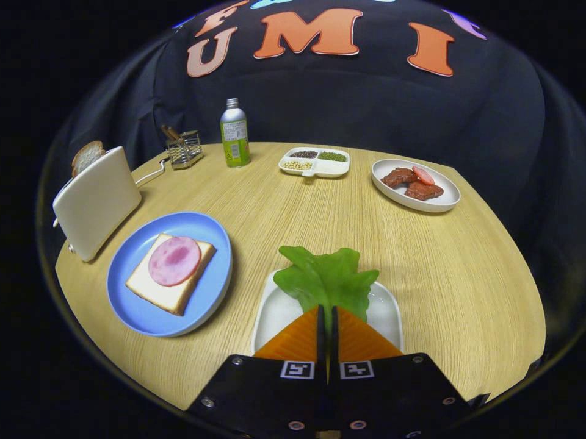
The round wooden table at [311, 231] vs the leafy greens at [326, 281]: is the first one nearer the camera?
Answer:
No.
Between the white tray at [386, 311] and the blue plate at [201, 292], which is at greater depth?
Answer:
blue plate
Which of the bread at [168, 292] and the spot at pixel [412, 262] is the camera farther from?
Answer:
spot at pixel [412, 262]
